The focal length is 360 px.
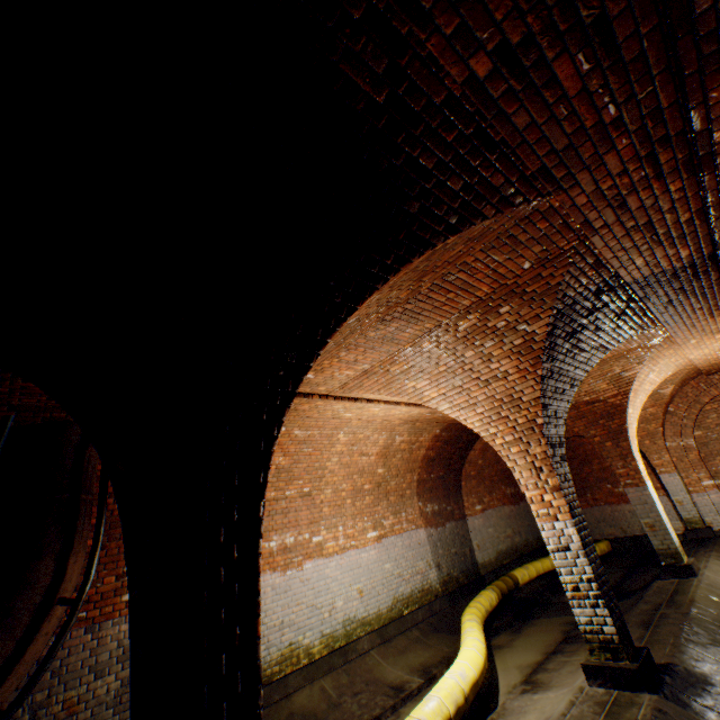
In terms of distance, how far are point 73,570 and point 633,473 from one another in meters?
10.5

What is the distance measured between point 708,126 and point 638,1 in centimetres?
144

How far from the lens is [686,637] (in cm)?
508

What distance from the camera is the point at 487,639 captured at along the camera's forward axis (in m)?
7.76

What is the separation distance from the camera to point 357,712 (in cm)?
568

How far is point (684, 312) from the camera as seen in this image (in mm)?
5645

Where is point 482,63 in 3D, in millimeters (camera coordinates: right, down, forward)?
(619, -1502, 1824)

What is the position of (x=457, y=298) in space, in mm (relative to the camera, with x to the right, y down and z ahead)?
(1109, -699, 4102)

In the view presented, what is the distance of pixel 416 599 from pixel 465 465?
4.47 metres

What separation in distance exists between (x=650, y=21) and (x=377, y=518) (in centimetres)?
922

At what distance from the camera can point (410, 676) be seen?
257 inches

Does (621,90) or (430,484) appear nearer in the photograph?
(621,90)

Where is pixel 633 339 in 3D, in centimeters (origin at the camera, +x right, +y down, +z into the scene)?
(512, -39, 673)

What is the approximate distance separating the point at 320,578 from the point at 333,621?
2.69ft

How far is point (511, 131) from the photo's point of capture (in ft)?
7.22

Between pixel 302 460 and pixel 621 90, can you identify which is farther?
pixel 302 460

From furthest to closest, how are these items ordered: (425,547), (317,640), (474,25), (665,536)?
(425,547)
(665,536)
(317,640)
(474,25)

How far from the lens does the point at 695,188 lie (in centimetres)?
303

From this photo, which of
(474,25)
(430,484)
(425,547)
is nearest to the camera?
(474,25)

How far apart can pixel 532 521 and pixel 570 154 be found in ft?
49.0

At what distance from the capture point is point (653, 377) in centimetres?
871

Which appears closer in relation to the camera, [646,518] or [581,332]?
[581,332]

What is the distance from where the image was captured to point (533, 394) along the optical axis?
16.4 feet
